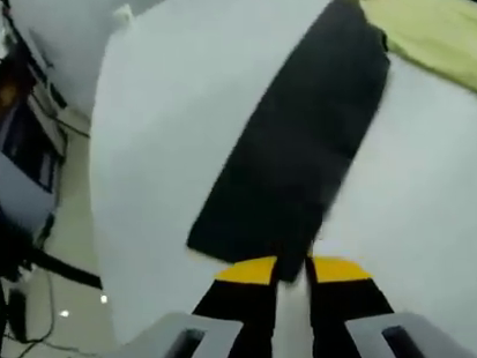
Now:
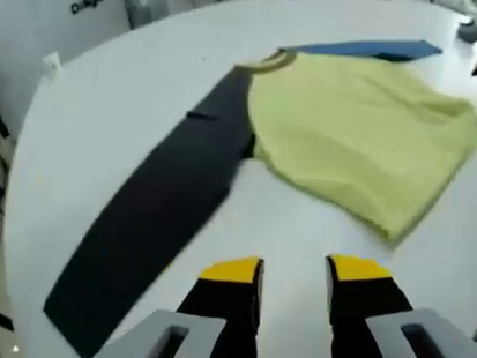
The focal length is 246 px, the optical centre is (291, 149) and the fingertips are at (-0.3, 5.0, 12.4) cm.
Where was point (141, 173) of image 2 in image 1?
[278, 83]
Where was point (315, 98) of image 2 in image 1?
[421, 18]
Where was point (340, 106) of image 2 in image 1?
[442, 25]
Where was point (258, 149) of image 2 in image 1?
[391, 45]
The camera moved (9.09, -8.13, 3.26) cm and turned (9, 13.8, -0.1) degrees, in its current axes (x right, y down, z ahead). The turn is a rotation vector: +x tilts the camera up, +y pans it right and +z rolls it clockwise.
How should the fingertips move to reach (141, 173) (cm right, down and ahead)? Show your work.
Match in image 1: (278, 83)
Lens distortion: too large to triangulate
Depth by eye ≈ 24.4 cm
Right of the camera ≈ -17.2 cm
Down from the camera ≈ 2.8 cm
Offset = (right, down, depth) − fingertips = (-17.2, 2.8, 24.4) − (-0.3, 5.0, 12.4) = (-16.9, -2.2, 12.0) cm
If I closed now, would that point be between the fingertips? no
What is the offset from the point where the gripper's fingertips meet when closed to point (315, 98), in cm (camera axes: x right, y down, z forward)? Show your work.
Match in image 1: (421, 18)
Lens distortion: too large to triangulate
Depth by eye ≈ 35.3 cm
Right of the camera ≈ 3.6 cm
Down from the camera ≈ -7.4 cm
Offset = (right, down, depth) − fingertips = (3.6, -7.4, 35.3) − (-0.3, 5.0, 12.4) = (3.9, -12.4, 22.9) cm
If I closed now, would that point be between the fingertips? no
